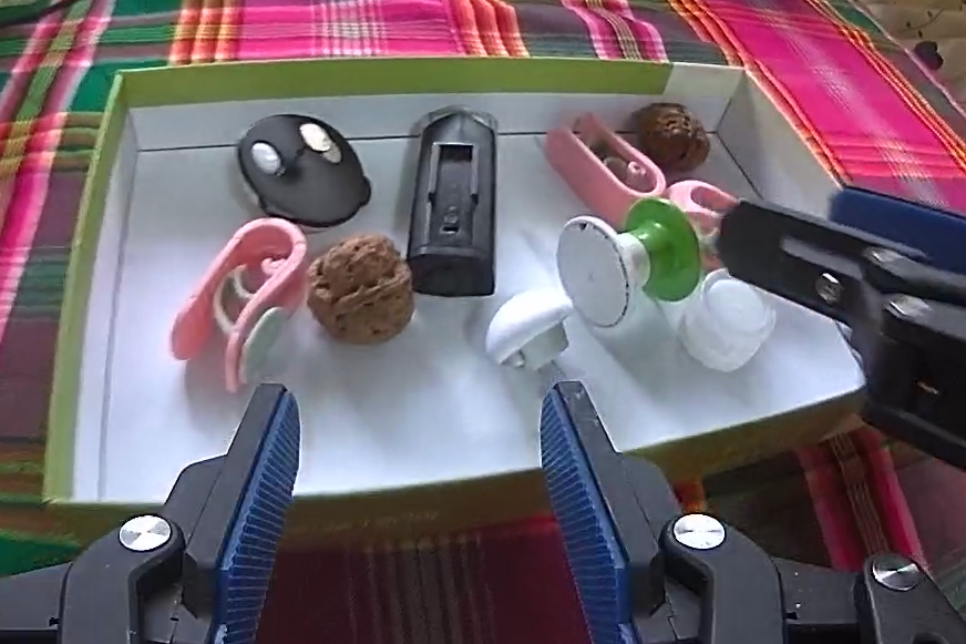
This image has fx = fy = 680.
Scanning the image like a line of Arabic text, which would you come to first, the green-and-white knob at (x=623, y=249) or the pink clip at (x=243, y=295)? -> the green-and-white knob
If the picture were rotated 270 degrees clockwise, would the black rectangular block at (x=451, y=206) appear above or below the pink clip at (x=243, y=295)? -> above
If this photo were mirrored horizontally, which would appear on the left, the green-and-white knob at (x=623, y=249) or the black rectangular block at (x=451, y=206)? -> the green-and-white knob
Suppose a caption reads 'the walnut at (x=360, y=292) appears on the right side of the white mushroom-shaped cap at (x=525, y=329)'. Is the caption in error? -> yes
